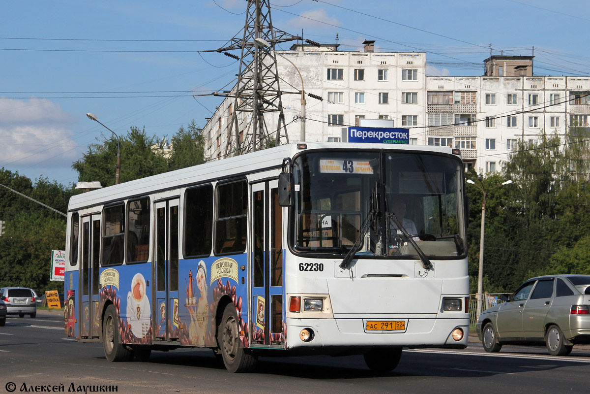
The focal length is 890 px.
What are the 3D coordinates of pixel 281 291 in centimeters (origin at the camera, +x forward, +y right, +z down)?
(1120, -16, 119)

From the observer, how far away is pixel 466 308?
11719mm

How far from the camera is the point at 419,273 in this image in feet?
37.5

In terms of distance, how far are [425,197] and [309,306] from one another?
2137mm

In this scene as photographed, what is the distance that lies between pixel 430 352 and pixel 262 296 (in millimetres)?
8538

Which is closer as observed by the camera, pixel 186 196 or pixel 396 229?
pixel 396 229

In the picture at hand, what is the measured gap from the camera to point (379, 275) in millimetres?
11273

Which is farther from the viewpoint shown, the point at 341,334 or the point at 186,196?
the point at 186,196

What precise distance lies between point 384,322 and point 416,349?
32.1ft

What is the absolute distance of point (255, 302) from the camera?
466 inches

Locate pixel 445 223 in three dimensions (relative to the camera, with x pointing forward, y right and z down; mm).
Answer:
(11695, 1974, 346)

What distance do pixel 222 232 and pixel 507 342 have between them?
29.3 ft

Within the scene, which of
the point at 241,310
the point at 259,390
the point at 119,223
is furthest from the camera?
the point at 119,223

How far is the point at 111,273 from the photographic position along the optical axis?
1667 centimetres

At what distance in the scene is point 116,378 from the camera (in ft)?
39.7

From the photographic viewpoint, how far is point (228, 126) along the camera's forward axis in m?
44.8

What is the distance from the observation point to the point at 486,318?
2011 cm

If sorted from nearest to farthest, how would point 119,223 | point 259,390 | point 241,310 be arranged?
1. point 259,390
2. point 241,310
3. point 119,223

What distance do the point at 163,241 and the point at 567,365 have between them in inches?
268

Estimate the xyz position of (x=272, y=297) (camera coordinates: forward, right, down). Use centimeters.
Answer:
(1144, -29, 129)

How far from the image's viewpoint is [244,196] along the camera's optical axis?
12.4 metres

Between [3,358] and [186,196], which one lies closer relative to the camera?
[186,196]

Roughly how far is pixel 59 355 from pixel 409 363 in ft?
24.0
